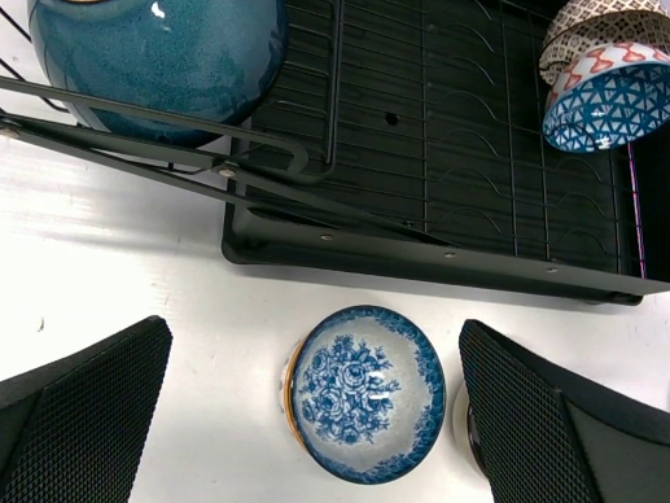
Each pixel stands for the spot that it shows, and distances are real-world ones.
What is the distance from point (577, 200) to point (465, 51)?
186 mm

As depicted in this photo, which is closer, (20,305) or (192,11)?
(192,11)

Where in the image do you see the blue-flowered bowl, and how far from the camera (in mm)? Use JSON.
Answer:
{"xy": [367, 396], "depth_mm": 389}

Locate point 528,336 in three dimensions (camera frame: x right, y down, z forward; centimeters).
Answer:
(18.9, 8.3, 49.4)

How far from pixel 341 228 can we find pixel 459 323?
19.5 cm

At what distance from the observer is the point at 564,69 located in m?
0.456

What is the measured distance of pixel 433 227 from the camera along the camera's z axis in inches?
17.60

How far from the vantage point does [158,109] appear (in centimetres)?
21.4

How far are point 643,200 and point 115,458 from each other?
0.544 m

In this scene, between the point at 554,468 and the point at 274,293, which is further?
the point at 274,293

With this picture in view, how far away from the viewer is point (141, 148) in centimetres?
24.0

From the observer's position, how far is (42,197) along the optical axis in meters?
0.356

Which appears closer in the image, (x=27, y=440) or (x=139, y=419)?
(x=27, y=440)

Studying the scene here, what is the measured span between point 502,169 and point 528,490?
0.430 m

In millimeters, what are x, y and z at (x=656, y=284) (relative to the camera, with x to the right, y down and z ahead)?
(280, 29, 438)

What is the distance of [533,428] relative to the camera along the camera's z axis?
0.315ft

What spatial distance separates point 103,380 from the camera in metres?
0.107

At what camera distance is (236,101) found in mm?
239
